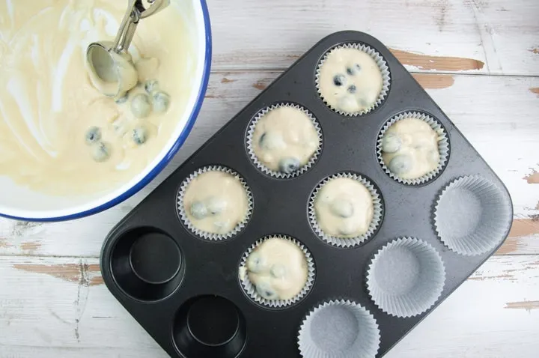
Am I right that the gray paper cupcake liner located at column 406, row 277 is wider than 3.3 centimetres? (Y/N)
Y.
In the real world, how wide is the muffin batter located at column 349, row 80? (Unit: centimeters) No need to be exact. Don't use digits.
Six centimetres.
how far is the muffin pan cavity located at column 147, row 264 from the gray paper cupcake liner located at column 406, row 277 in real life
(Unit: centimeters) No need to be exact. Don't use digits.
Twenty-four centimetres.
